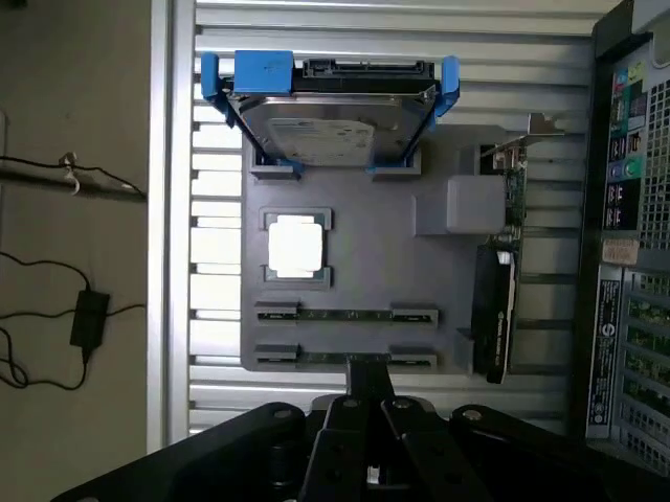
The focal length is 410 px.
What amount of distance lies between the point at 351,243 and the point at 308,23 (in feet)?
0.619

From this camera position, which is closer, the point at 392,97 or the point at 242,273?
the point at 392,97

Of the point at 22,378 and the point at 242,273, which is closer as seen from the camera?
the point at 242,273

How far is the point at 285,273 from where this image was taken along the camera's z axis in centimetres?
33.1

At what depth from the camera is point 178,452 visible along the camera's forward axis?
0.085m

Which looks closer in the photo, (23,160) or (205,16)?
(205,16)

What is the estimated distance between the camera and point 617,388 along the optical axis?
0.326m

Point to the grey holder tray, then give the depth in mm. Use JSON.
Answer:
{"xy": [355, 241], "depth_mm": 340}

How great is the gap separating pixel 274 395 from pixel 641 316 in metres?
0.295

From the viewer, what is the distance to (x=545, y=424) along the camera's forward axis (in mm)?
352

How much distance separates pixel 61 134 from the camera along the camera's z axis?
4.064 ft

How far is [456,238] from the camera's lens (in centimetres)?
33.8

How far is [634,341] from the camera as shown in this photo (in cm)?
30.8

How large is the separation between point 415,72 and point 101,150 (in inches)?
51.27

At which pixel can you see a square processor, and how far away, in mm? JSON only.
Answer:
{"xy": [295, 247], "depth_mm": 328}

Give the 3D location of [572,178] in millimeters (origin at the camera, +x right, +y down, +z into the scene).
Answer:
(201, -66, 345)

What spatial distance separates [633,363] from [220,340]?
0.329 meters

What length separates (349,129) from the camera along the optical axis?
0.762 feet

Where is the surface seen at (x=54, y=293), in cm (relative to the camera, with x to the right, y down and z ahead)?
(-84.0, 11.3, 122.7)

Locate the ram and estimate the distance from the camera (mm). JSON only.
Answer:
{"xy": [347, 314], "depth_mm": 341}
